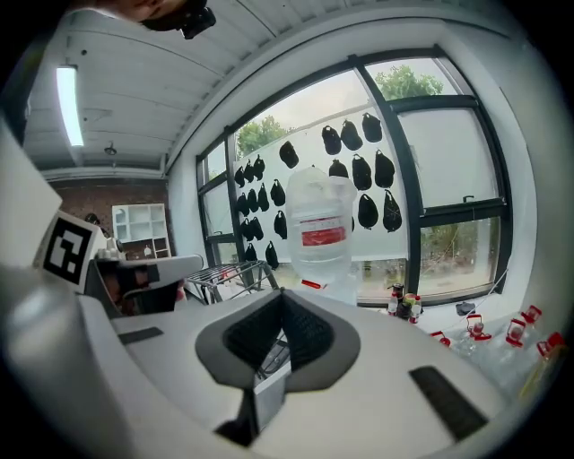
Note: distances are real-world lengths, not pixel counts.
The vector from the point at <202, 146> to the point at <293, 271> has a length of 226.6 centimetres.
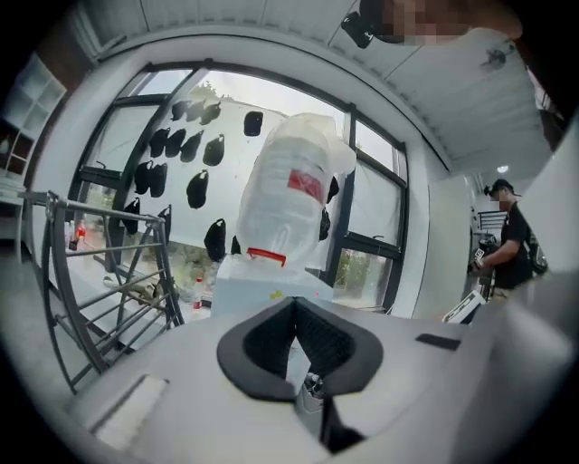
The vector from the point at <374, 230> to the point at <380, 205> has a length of 26.9 centimetres.
